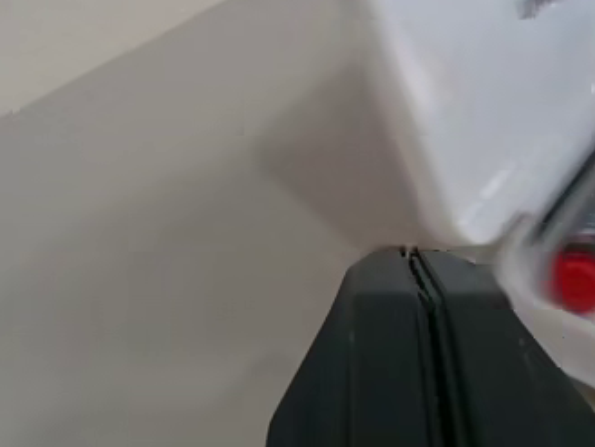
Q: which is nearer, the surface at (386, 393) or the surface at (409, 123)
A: The surface at (386, 393).
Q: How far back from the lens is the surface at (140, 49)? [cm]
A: 30.9cm.
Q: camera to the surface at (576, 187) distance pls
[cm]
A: 20.5cm.
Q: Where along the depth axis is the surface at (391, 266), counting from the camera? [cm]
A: 8.3cm.
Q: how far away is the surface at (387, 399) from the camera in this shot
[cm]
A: 6.3cm.
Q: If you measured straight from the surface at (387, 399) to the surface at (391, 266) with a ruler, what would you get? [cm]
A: 2.3cm.
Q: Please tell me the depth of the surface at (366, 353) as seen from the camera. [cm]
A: 6.7cm.
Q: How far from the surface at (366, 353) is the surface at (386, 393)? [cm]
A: 0.5cm.
